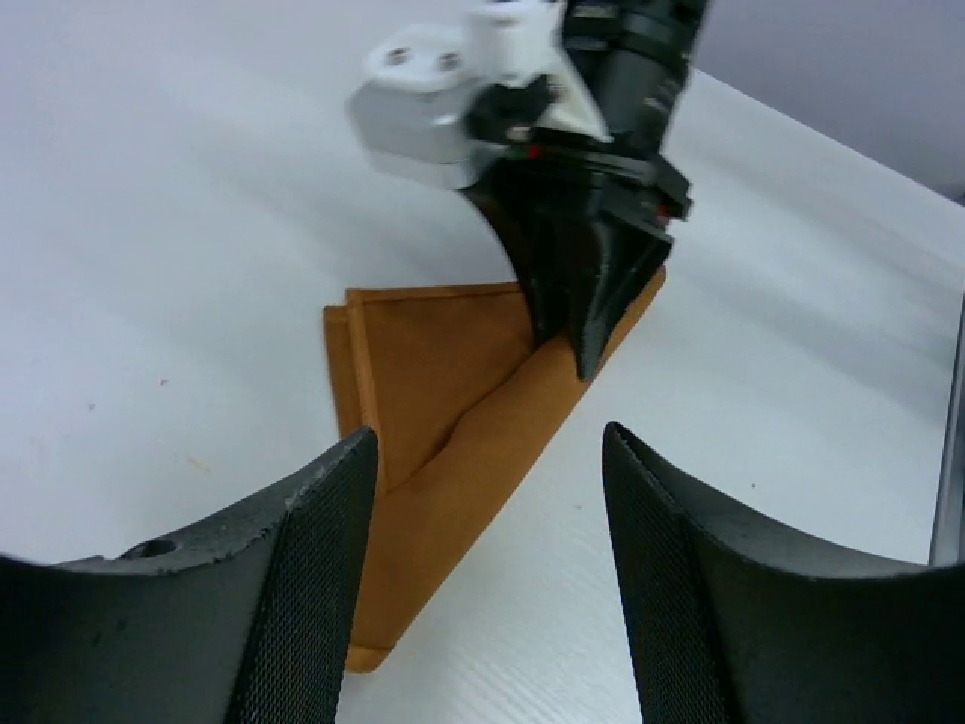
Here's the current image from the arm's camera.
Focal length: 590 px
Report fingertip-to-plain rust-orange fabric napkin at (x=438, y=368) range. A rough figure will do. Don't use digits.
sixteen centimetres
